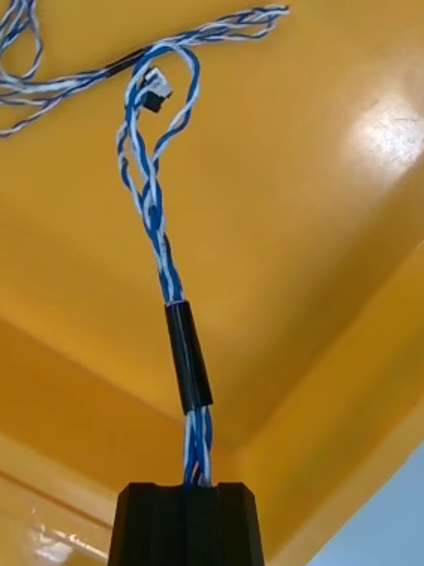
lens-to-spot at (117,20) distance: 9.1 inches
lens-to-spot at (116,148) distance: 9.9 inches
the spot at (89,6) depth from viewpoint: 8.9 inches
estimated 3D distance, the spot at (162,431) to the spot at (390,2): 8.8 inches
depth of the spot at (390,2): 9.5 inches
